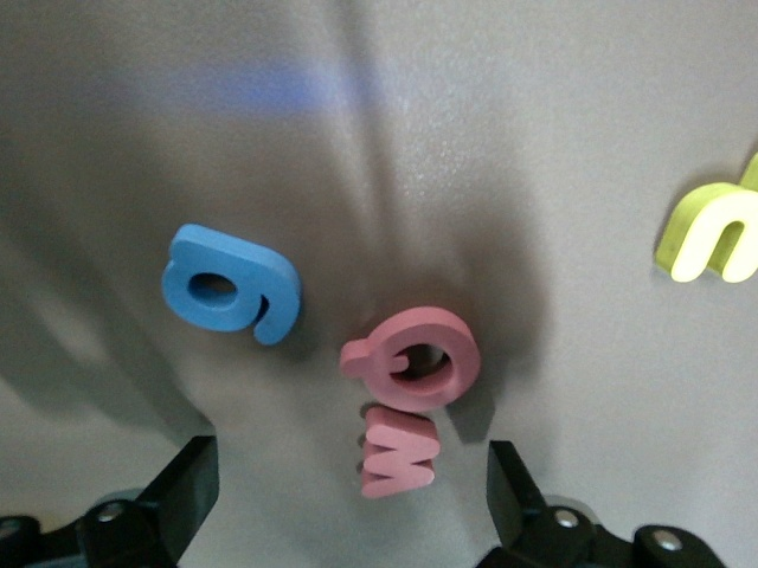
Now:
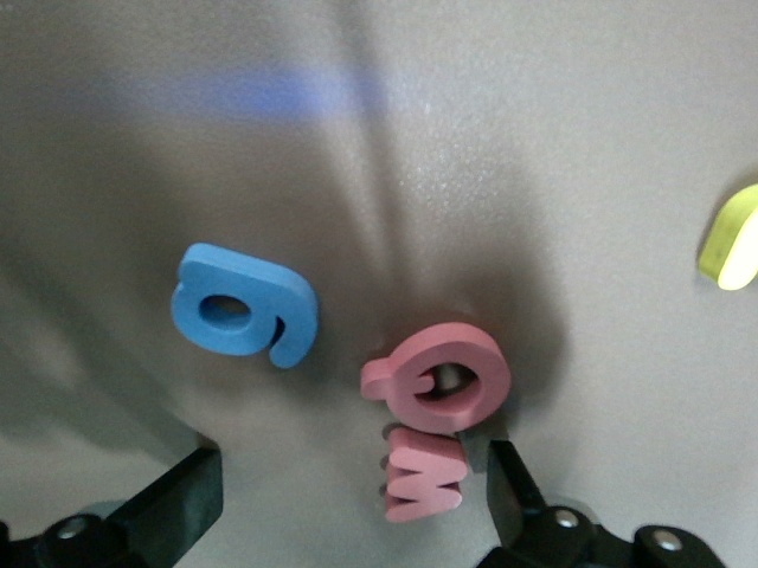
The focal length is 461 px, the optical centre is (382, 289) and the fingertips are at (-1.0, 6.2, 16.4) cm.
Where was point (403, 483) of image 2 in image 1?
[378, 459]
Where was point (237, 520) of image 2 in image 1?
[225, 494]
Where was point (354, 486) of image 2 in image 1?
[333, 462]
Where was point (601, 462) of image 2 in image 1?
[566, 444]
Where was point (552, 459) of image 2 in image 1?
[521, 441]
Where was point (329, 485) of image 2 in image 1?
[309, 461]
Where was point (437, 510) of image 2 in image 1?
[411, 487]
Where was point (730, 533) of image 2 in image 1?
[688, 516]
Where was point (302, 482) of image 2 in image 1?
[284, 457]
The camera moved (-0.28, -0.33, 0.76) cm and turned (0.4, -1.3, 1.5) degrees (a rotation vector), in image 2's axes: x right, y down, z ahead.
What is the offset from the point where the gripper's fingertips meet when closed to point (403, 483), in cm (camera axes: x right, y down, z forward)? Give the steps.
In image 1: (378, 459)
Lens distortion: small
With the camera's turn undone = (378, 459) rotated by (-0.4, 1.3, -1.5) degrees = (393, 463)
Shift in y = 463 - 483 = -20 px
Pixels from centre = 463 - 289 = 174 px
Depth = (focal length · move down - pixels from centre · move ahead) / shift = (461 · (-0.33) - 174 · 0.76) / (-20) = (-152.13 - 132.24) / (-20) = -284.37 / (-20) = 14.2 cm
Right of the camera = (x - centre x) · depth / focal length = (403 - 382) · 14.2 / 461 = 0.6 cm
Down from the camera = (y - centre y) · depth / focal length = (483 - 289) · 14.2 / 461 = 6.0 cm
From the fingertips = (right, down, depth) - fingertips = (0.6, 6.0, 14.2) - (-1.0, 6.2, 16.4) = (1.6, -0.2, -2.2) cm
Between the fingers? yes
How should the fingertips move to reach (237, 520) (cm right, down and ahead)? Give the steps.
In image 1: (225, 494)
Lens distortion: small
With the camera's turn undone = (225, 494) rotated by (-0.4, 1.3, -1.5) degrees = (242, 500)
Shift in y = 500 - 520 = -20 px
Pixels from centre = 500 - 289 = 211 px
Depth = (focal length · move down - pixels from centre · move ahead) / shift = (461 · (-0.33) - 211 · 0.76) / (-20) = (-152.13 - 160.36) / (-20) = -312.49 / (-20) = 15.6 cm
Right of the camera = (x - centre x) · depth / focal length = (237 - 382) · 15.6 / 461 = -4.9 cm
Down from the camera = (y - centre y) · depth / focal length = (520 - 289) · 15.6 / 461 = 7.8 cm
From the fingertips = (right, down, depth) - fingertips = (-4.9, 7.8, 15.6) - (-1.0, 6.2, 16.4) = (-3.9, 1.6, -0.8) cm
Between the fingers? maybe
